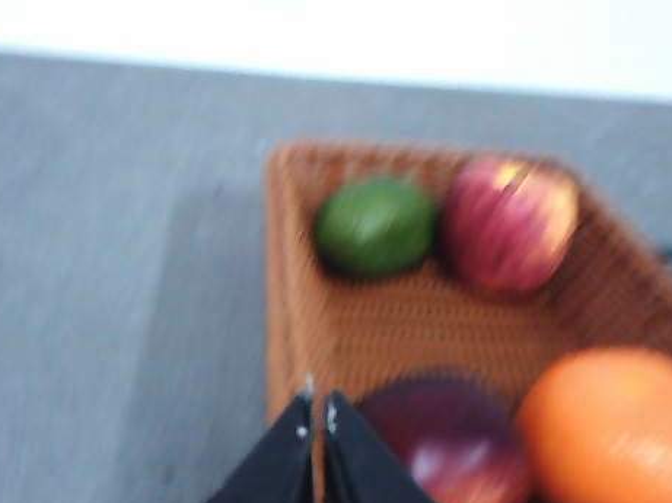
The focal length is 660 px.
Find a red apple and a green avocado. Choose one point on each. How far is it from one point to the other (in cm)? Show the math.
Red apple: at (512, 210), depth ~ 34.6 cm
Green avocado: at (375, 226), depth ~ 35.2 cm
Gap in the image plane ~ 7.1 cm
Depth gap = 35.2 - 34.6 = 0.6 cm
Straight-line distance = sqrt(gap in the image plane**2 + depth gap**2) = sqrt(7.1**2 + 0.6**2) = 7.1 cm
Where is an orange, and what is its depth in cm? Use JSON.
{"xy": [642, 445], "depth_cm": 22.1}
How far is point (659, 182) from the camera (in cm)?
56.9
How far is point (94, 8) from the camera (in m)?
0.674
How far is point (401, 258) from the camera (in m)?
0.366
